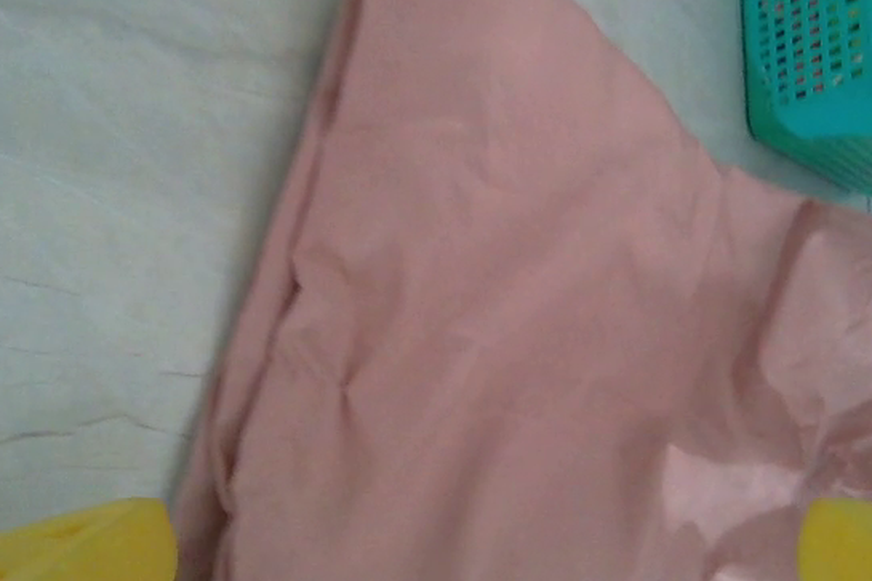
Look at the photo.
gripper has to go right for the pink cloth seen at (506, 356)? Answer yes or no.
Yes
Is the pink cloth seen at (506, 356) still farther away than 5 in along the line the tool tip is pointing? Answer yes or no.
Yes
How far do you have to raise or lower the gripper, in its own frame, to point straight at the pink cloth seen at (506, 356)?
Down by 3.2 in
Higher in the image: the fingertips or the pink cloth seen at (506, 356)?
The pink cloth seen at (506, 356)
